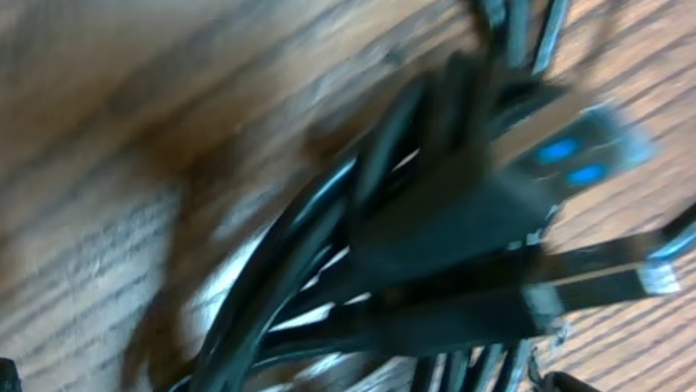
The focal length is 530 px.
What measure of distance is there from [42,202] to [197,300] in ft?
0.131

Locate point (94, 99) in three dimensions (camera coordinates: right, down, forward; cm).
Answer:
(-4.9, -1.9, 9.6)

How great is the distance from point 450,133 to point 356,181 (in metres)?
0.016

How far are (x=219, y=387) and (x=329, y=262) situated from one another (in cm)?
3.3

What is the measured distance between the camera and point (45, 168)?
0.318 feet

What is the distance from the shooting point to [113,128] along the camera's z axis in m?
0.099

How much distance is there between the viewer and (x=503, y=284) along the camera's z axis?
7.2 cm

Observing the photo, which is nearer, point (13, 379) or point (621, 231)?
point (13, 379)

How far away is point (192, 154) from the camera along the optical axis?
4.19 inches

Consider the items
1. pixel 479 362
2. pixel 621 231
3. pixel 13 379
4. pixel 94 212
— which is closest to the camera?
pixel 13 379

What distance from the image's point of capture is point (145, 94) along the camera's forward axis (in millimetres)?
99

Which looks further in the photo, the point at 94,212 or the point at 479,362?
the point at 479,362

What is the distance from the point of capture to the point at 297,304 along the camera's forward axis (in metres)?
0.091

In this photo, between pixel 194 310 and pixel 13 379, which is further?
pixel 194 310

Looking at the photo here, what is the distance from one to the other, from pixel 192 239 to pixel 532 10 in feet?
0.296

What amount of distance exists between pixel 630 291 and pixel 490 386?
0.249ft

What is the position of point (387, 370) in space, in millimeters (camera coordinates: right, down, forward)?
(10, 48, 145)

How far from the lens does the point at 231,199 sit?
0.369ft

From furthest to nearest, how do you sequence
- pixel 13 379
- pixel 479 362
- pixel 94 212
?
pixel 479 362
pixel 94 212
pixel 13 379

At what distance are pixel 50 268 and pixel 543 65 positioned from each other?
117mm

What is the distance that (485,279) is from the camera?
74 millimetres

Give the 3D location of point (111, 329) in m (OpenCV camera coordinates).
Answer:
(-0.054, 0.030, 0.113)

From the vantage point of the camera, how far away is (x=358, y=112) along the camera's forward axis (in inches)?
4.58
